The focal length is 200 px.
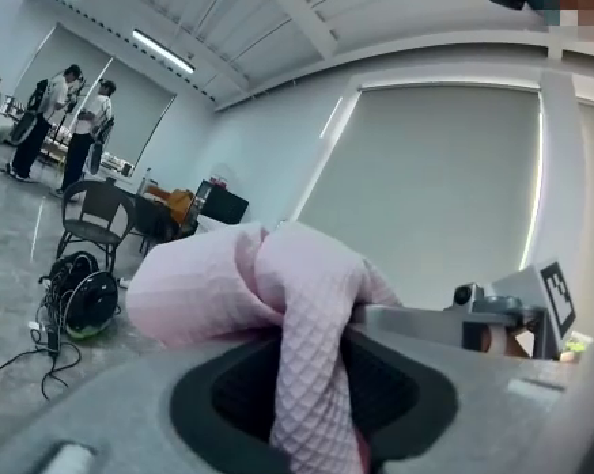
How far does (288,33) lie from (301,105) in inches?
34.64

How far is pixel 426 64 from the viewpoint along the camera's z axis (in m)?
1.104

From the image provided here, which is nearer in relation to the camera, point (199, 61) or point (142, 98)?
point (199, 61)

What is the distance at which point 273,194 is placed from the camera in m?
1.833

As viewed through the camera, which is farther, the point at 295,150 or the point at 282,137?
the point at 282,137

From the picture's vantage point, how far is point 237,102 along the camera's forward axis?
3.700m

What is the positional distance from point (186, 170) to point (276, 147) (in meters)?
3.447

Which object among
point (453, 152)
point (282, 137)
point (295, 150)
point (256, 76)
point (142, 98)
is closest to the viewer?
point (453, 152)

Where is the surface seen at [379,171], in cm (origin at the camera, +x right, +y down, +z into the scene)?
(59.2, -46.7, 135.8)

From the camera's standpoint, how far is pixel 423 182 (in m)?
1.127

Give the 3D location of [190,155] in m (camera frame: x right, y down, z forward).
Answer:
(-2.546, -1.904, 4.430)

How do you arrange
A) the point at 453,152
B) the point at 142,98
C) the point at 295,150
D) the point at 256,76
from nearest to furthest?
1. the point at 453,152
2. the point at 295,150
3. the point at 256,76
4. the point at 142,98

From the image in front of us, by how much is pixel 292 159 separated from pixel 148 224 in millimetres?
1428

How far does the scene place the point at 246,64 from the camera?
8.331 ft

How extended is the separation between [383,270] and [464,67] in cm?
158.4

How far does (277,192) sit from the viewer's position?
70.97 inches

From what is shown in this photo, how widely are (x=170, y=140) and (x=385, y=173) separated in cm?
483.1

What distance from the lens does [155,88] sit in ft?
11.425

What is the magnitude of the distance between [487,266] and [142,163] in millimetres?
5727

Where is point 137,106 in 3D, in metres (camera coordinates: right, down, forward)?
(-3.566, -2.794, 3.442)

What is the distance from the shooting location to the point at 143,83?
3286 mm

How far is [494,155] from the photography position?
855mm

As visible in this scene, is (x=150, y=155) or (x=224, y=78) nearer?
(x=224, y=78)
